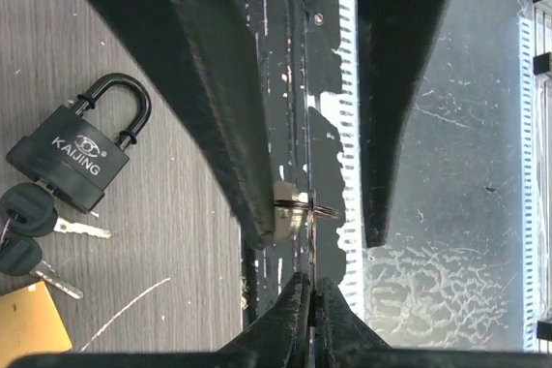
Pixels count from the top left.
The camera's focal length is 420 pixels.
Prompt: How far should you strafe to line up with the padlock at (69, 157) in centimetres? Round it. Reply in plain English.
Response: With respect to the gripper tips, the lateral displacement of the padlock at (69, 157) is 15 centimeters left.

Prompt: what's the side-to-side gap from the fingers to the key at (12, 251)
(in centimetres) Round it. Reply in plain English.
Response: Laterally, the key at (12, 251) lies away from the gripper tips by 19 centimeters left.

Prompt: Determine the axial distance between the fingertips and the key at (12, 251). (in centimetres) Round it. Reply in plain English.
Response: Along the gripper's pointing direction, the key at (12, 251) lies ahead of the fingertips by 8 centimeters.

